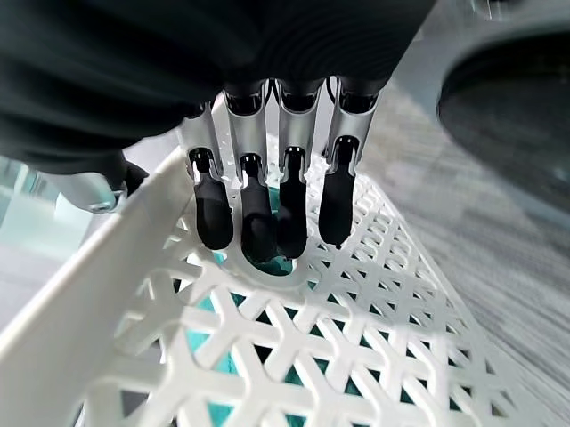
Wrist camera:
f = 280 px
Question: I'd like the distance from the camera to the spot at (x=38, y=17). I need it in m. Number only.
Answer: 0.065

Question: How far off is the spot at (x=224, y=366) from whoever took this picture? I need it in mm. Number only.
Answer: 84

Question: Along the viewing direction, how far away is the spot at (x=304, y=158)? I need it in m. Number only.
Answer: 0.156

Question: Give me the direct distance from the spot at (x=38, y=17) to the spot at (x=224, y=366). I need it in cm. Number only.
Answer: 10.2

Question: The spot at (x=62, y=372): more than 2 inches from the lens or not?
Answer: Yes

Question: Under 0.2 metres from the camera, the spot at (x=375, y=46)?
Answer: Yes

